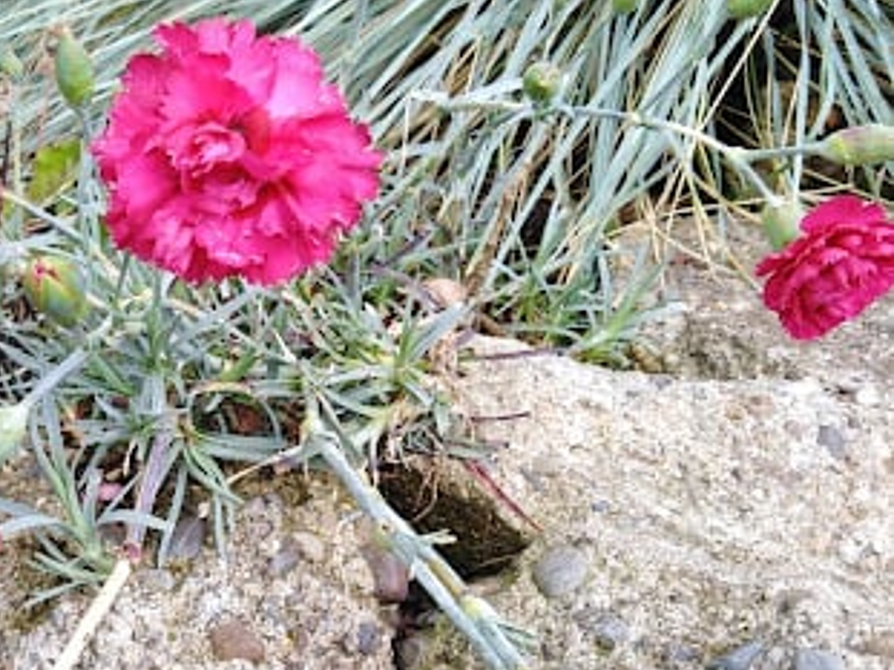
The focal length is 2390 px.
distance from camera to the magenta carnation bloom at (231, 156) - 467 mm
distance from camera to the surface at (573, 389) - 636 mm
distance from camera to the surface at (607, 668) - 552 mm
distance from camera to the surface at (119, 424) - 594 mm
distance from camera to the surface at (832, 484) - 608 mm
true distance the surface at (119, 424) to the surface at (573, 389) - 125 mm
the magenta carnation bloom at (231, 156) → the surface at (607, 668) length - 163 mm
